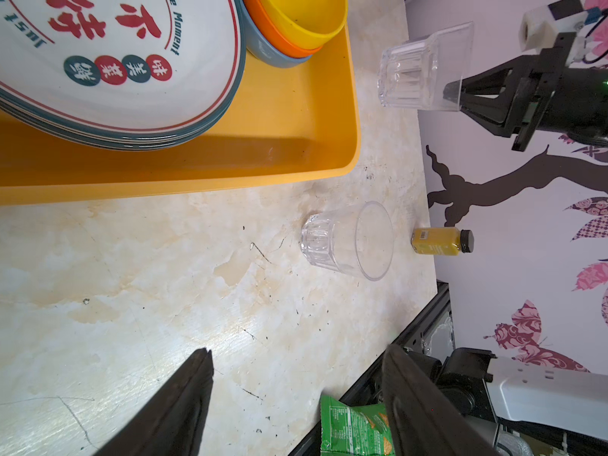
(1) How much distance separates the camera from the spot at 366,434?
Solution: approximately 340 mm
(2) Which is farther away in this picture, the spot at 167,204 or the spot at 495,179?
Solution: the spot at 495,179
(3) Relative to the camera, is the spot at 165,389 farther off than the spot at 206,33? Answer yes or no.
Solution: no
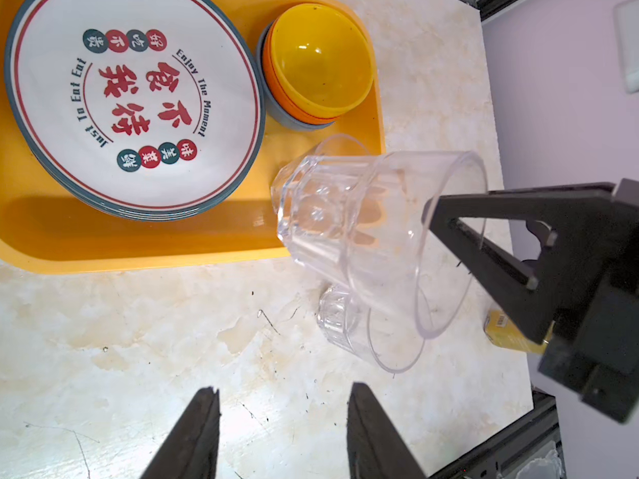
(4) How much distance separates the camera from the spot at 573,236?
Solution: approximately 155 mm
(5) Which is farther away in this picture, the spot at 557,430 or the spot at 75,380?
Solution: the spot at 557,430
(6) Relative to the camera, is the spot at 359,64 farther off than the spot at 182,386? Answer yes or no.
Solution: yes
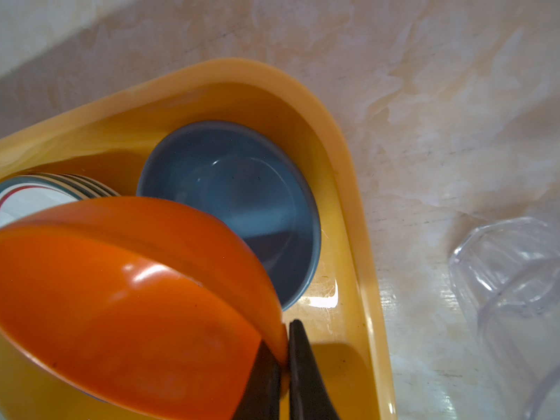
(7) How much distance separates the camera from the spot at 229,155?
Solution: approximately 153 mm
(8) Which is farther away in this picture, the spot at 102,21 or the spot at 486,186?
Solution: the spot at 102,21
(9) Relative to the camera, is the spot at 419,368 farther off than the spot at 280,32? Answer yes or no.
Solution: yes
